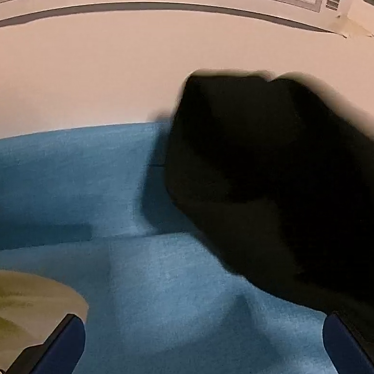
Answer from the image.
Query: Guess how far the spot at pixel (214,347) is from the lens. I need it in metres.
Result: 0.143 meters.
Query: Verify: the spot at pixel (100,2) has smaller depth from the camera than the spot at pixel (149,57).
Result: Yes.
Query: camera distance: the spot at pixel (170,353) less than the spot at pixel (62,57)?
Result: Yes.
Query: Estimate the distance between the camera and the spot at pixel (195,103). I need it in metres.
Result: 0.225 meters.
